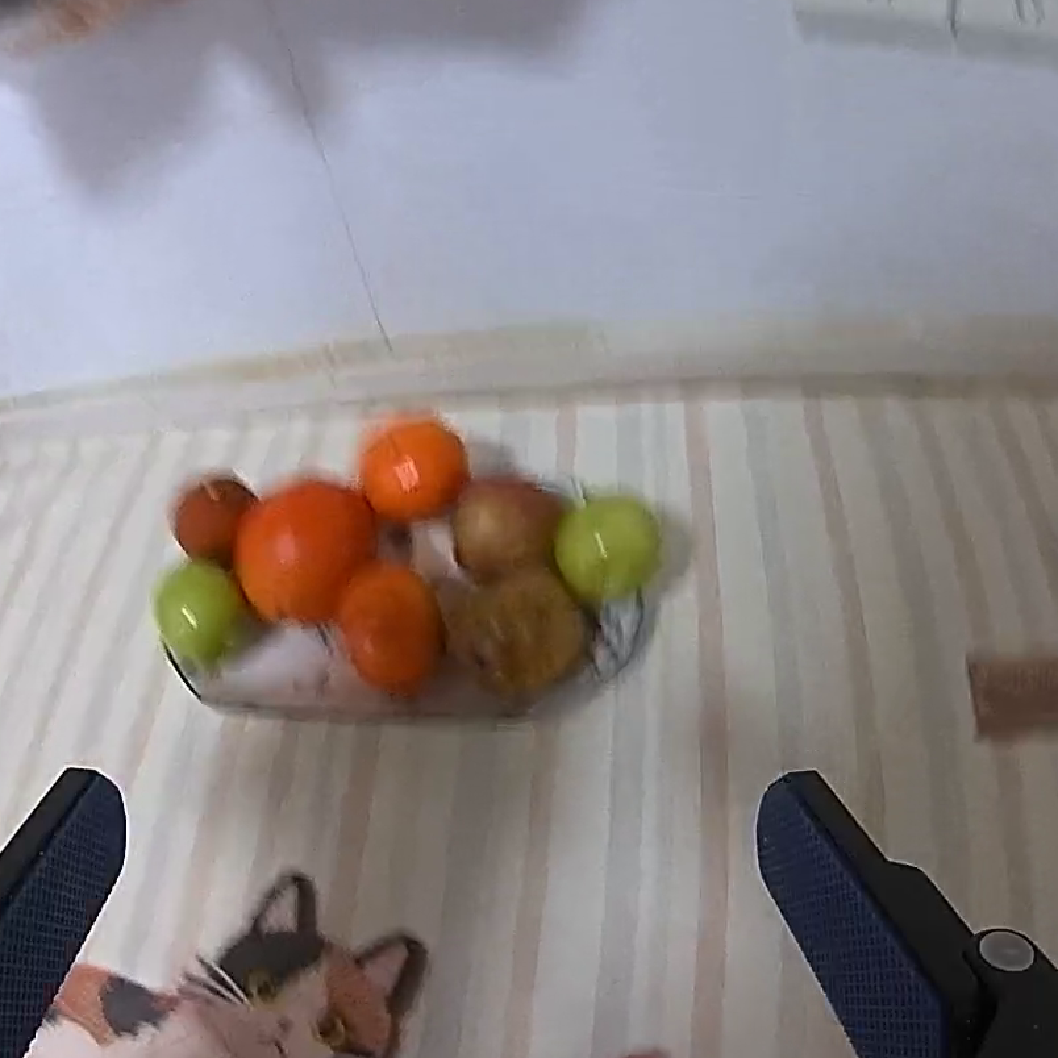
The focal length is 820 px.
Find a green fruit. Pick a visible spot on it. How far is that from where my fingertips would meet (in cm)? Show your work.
Where the fingertips would meet: pixel (443, 775), depth ≈ 12.9 cm
Green fruit: pixel (608, 544), depth ≈ 38.8 cm
Forward = object depth - fingertip depth = 38.8 - 12.9 = 25.9 cm
Right of the fingertips ≈ 8.2 cm
Down from the fingertips ≈ -4.0 cm
Straight-line distance = √(forward² + right² + down²) = √(25.9² + 8.2² + (-4.0)²) = 27.5 cm
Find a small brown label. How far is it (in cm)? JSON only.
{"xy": [1017, 692], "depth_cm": 35.9}
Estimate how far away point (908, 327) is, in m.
0.47
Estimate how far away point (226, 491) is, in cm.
46.7
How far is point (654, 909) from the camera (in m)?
0.35
